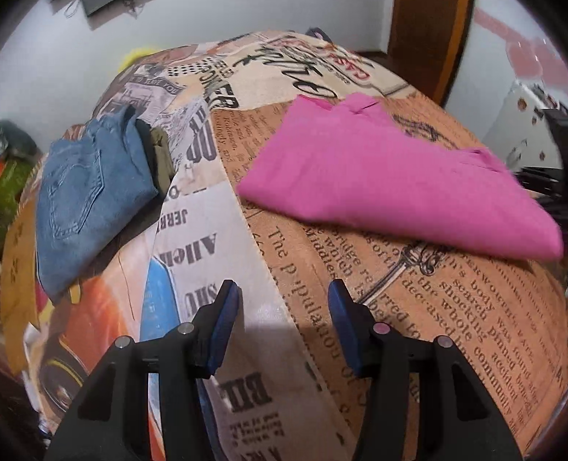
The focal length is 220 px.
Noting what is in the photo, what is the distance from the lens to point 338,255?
0.13m

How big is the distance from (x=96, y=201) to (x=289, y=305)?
22.2 centimetres

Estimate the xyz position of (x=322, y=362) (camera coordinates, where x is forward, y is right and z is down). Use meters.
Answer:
(0.092, 0.018, 0.063)

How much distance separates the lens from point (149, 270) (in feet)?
0.46

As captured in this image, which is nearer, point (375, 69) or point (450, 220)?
point (450, 220)

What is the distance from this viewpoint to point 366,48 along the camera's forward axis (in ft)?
4.87

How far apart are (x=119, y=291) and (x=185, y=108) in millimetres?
326

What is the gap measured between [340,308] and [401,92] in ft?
1.36

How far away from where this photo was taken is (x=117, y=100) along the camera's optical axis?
0.37 metres

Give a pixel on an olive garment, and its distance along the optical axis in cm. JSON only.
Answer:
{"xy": [161, 156], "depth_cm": 26.0}

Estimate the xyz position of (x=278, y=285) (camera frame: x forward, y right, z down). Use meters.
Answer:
(0.120, -0.003, 0.030)

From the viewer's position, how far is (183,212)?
0.551ft

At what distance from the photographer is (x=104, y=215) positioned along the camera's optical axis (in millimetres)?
171

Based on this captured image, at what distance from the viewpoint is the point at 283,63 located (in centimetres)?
29.0

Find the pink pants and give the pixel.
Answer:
(383,177)

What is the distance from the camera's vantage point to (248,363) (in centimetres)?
9.9

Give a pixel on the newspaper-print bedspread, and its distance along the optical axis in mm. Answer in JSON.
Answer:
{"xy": [409, 322], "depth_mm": 93}

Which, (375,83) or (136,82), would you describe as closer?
(375,83)

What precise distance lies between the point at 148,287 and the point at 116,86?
0.61 m

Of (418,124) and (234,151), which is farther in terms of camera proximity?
(418,124)
